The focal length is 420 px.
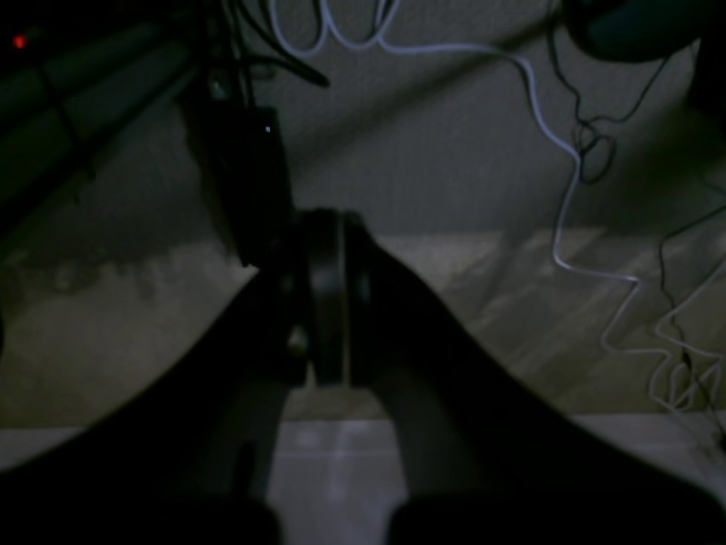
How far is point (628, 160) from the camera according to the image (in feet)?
2.165

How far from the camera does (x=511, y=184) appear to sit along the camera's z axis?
2.183 ft

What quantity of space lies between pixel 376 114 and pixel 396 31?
0.104m

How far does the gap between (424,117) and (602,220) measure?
0.371m

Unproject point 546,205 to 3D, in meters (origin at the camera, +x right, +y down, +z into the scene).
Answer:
(0.298, -0.109, 0.696)

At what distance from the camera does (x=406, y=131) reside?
59.7 centimetres

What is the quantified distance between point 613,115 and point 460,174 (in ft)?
0.733

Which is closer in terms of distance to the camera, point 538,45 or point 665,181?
point 538,45

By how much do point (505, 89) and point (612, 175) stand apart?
241mm

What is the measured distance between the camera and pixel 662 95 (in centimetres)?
59.9

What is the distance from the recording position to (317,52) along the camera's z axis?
519 mm

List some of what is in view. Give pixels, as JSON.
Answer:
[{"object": "white cable", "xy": [570, 189]}]

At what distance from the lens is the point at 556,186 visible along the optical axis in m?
0.675

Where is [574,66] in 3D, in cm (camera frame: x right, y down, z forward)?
(27.8, -27.2, 56.3)

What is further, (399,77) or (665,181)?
(665,181)

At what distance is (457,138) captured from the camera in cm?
61.2

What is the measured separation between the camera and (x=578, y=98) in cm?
59.1
